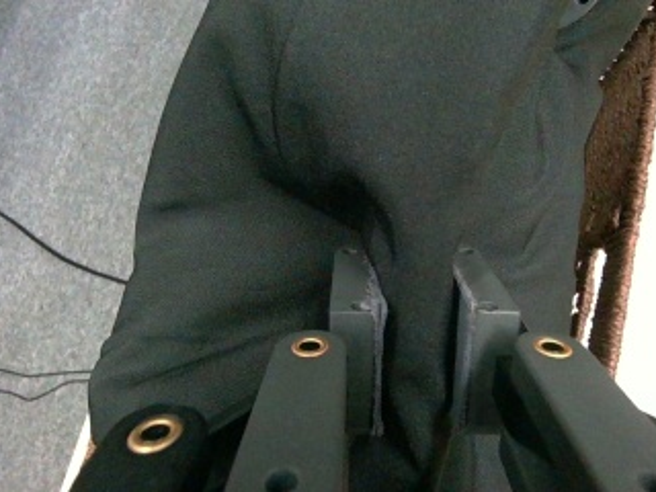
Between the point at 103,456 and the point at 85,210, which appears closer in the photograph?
the point at 103,456

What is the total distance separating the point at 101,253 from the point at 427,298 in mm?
1257

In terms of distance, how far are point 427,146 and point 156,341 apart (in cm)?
6.7

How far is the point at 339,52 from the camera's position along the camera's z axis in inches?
3.22

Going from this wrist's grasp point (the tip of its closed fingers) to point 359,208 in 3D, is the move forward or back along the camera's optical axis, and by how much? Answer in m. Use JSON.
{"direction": "back", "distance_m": 0.023}

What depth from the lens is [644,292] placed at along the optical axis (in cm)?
31.8

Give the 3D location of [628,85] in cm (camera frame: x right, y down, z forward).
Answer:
(18.8, -10.1, 26.1)

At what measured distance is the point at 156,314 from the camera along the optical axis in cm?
9.7

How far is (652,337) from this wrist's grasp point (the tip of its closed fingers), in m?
0.305

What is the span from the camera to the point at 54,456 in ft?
3.581

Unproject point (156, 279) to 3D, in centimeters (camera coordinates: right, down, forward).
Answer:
(-3.7, 0.7, 9.9)

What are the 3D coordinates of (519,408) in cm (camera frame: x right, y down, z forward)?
(3.0, 2.6, 6.7)

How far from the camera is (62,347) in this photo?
3.769 ft

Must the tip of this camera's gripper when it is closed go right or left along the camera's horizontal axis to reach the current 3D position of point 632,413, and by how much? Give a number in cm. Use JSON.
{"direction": "right", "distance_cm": 2.0}

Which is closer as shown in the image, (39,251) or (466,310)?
(466,310)

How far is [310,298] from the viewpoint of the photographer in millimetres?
100

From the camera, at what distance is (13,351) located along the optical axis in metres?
1.178

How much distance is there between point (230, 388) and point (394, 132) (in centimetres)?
5.9

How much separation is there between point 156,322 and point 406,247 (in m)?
0.055

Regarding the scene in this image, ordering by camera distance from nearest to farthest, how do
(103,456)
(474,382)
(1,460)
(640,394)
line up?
(103,456) → (474,382) → (640,394) → (1,460)

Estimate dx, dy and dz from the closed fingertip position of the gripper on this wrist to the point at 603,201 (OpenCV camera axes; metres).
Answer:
(0.150, -0.035, 0.146)

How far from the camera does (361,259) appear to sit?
0.092 meters

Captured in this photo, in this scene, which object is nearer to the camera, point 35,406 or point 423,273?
point 423,273

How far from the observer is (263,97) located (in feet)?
0.299

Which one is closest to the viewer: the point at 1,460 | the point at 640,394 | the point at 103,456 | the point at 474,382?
the point at 103,456

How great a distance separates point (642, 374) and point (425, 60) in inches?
13.29

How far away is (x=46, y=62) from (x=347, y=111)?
162.3 cm
